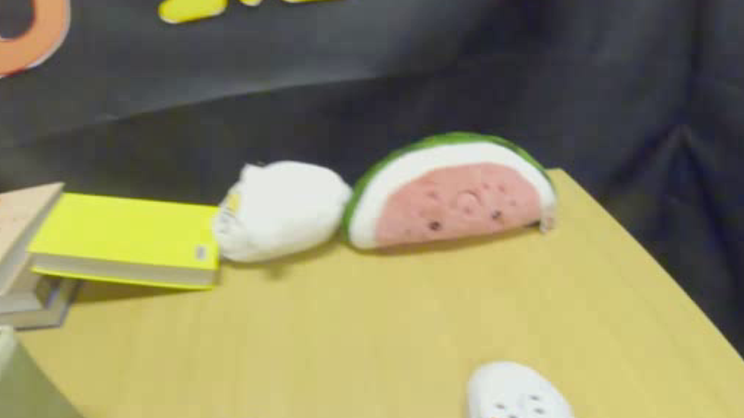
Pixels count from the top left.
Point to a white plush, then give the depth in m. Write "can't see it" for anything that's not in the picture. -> (281, 208), 0.594 meters
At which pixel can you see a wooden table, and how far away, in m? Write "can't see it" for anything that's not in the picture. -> (336, 347), 0.496 meters
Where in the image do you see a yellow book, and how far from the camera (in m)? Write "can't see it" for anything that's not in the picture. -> (127, 241), 0.561 meters
